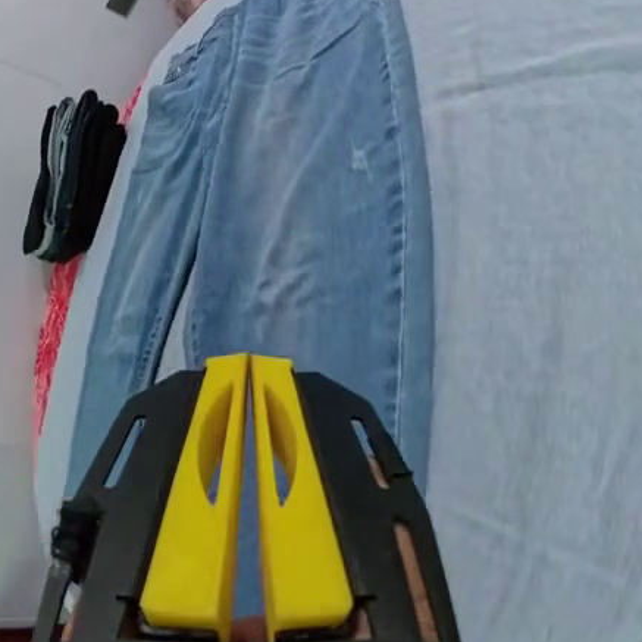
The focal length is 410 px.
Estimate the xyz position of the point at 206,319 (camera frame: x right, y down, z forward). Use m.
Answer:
(-0.118, -0.003, 0.412)

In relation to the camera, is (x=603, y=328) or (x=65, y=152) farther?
(x=65, y=152)

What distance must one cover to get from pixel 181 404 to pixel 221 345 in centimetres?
30.9

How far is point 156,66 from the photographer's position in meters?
0.871

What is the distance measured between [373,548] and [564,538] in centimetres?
19.6

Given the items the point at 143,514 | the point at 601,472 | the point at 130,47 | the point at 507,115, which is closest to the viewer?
the point at 143,514

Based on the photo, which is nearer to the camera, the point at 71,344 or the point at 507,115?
the point at 507,115

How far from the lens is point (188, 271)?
50.2 cm

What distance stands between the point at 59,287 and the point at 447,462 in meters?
1.060

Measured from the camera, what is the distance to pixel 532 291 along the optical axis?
0.237 m

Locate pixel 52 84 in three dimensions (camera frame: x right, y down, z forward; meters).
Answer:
(-0.814, -0.805, 1.026)

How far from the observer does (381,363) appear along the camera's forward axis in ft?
0.944

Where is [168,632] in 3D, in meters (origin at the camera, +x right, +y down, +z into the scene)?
(-0.023, 0.050, 0.050)

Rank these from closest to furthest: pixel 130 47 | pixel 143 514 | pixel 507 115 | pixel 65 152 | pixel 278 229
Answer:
pixel 143 514, pixel 507 115, pixel 278 229, pixel 65 152, pixel 130 47

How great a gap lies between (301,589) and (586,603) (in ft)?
0.721

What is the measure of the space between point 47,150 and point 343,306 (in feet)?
2.750

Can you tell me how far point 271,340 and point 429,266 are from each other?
15.2 centimetres

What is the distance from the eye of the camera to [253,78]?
483 millimetres

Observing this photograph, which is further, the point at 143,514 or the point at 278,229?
the point at 278,229

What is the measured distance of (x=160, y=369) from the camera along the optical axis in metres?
0.485

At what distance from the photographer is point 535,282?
23.7 centimetres

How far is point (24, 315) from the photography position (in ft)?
3.182

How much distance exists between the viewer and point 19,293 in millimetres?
961
